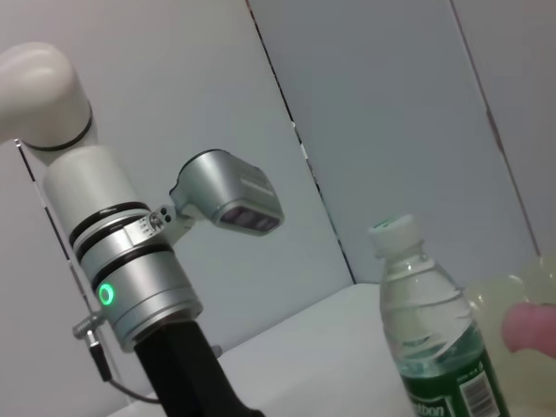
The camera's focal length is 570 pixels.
[request] Which of the pink peach seen at [546, 331] and the spot at [6, 290] is at the greater distance from the camera?
[reply] spot at [6, 290]
[request] Give the 3D distance separating the pink peach seen at [546, 331] and the spot at [442, 276]. Answer in inches. Just the number.
[reply] 5.9
[request] Say the depth of the spot at [443, 111]. Answer in inches. Just the number.
[reply] 25.6
[request] The spot at [532, 394] is it farther from camera than the spot at [337, 345]?
[reply] no
[request] Relative to the camera, is the spot at [442, 276] farther off than the spot at [62, 371]?
[reply] no
